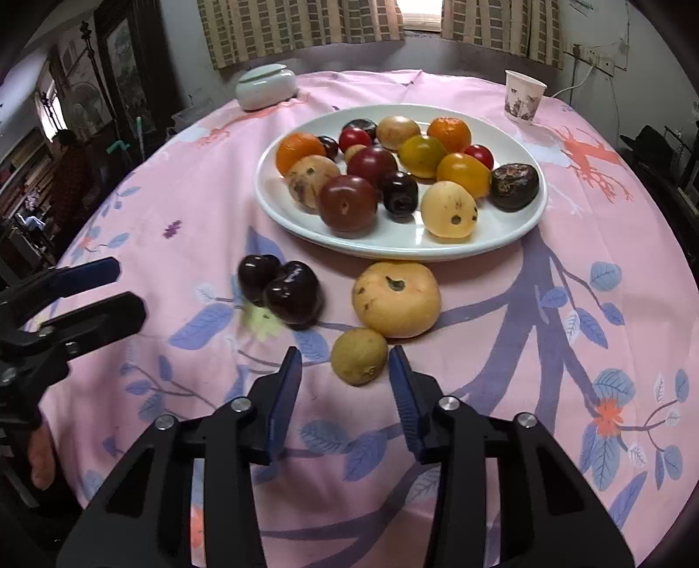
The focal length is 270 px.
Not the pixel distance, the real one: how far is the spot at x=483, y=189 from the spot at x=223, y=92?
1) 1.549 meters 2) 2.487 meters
1
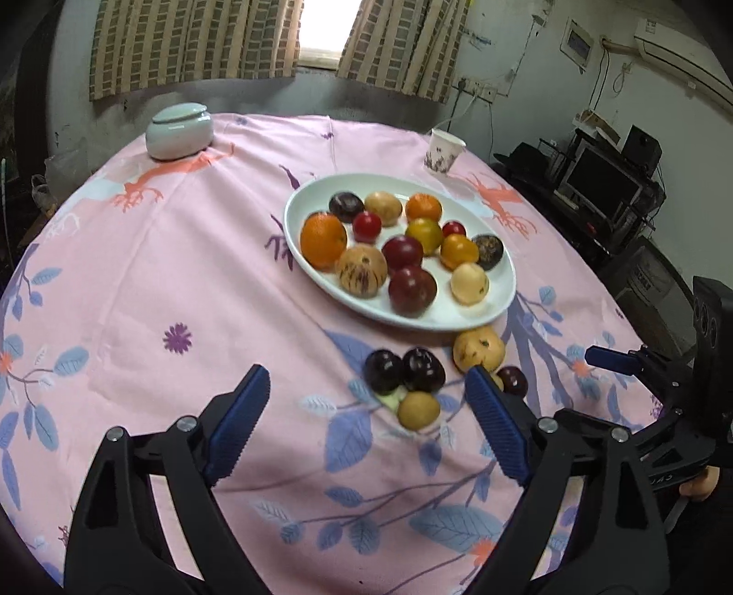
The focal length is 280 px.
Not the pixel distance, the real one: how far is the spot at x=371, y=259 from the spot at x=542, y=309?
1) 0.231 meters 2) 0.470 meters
1
